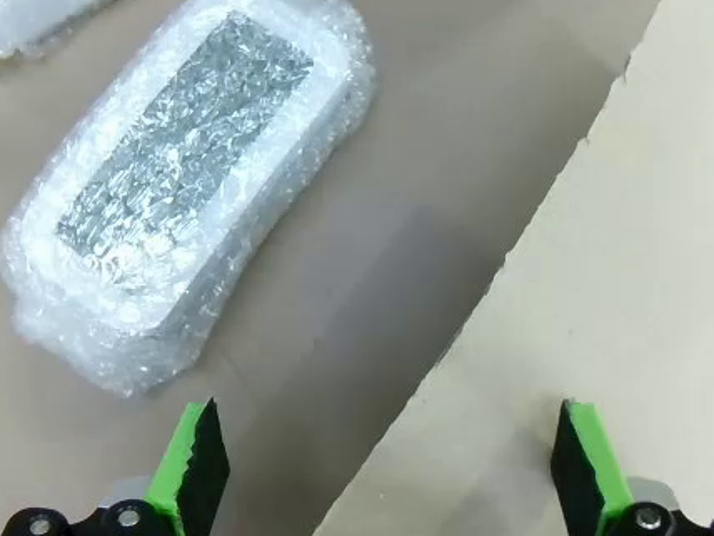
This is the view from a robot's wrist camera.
Prompt: Would the spot at (x=381, y=207) be farther from the viewpoint than the dark speckled panel at pixel (x=196, y=186)? Return JSON.
Response: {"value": true}

Prompt: how far between the box at pixel (x=688, y=262) and the dark speckled panel at pixel (x=196, y=186)
Give it in cm. Round it. Return JSON.
Response: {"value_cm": 16}

Prompt: Give me the depth of the box at pixel (x=688, y=262). Give it in cm. Round it. Return JSON.
Response: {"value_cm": 16}

Prompt: Let me know the depth of the spot at (x=509, y=131). Give it in cm. Round it. Return JSON.
Response: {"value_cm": 27}

Prompt: How far off is the spot at (x=196, y=172) from whoever took this picture? Give it in cm. Round it. Return JSON.
Response: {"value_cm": 21}

Prompt: The spot at (x=344, y=117) — depth? Give it in cm. Round it. Return JSON.
Response: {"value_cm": 23}

